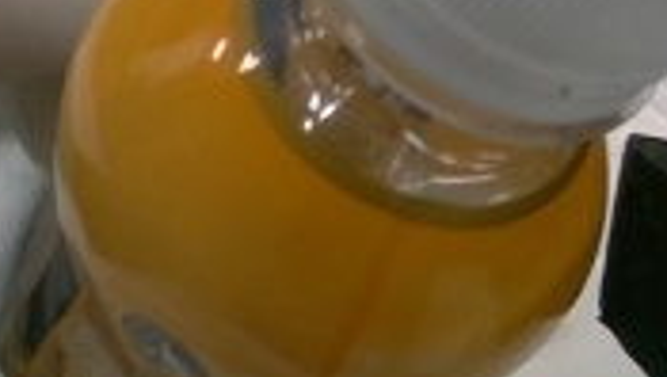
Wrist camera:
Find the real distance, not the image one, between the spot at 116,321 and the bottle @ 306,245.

A string stretched from the spot at 116,321 to the bottle @ 306,245 would measure 25 mm.

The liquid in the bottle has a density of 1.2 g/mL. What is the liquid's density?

The liquid's density is 1.2 g/mL.

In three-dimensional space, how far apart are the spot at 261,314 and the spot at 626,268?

distance from the spot at 261,314 to the spot at 626,268 is roughly 46 mm

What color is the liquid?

Orange-yellow

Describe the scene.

A clear bottle of orange-yellow liquid fills most of this slightly blurry close-up, with a ridged, whitish cap at the upper right. There is an empty gap near the neck above the liquid, and light glints off the surface. A dark object sits at the right edge against a pale background.

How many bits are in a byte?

Eight bits

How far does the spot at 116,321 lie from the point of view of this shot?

In camera coordinates, the spot at 116,321 has a depth of 82 mm.

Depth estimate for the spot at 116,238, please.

Along the camera's viewing axis, the spot at 116,238 is 73 mm out.

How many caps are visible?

One

